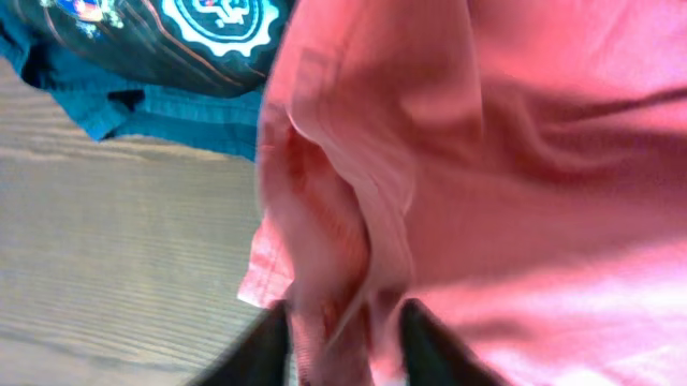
How far does the red cloth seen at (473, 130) sit to either side of the jaws? Answer in centimetres. Roughly is fine. Write numbers in words. Answer: Right seven centimetres.
how far in front of the tool tip is the red cloth, along the approach
Answer in centimetres. Roughly is fine. Write numbers in words. Answer: Eleven centimetres.
